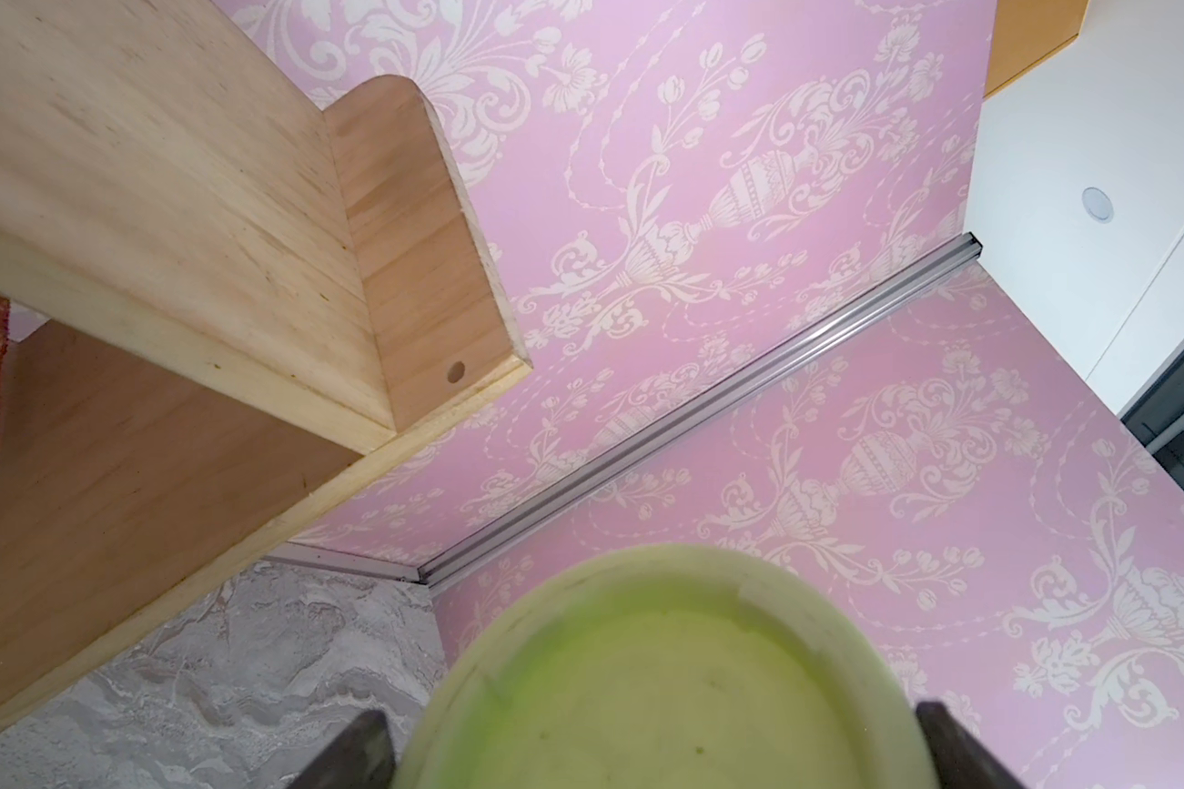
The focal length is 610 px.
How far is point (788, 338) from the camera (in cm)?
91.2
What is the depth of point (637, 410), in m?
0.89
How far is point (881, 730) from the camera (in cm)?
8.6
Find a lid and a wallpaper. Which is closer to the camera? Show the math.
Lid: pixel (668, 766), depth ≈ 9.2 cm
Wallpaper: pixel (935, 474), depth ≈ 81.2 cm
Compare the depths: 9.2 < 81.2
Closer: lid
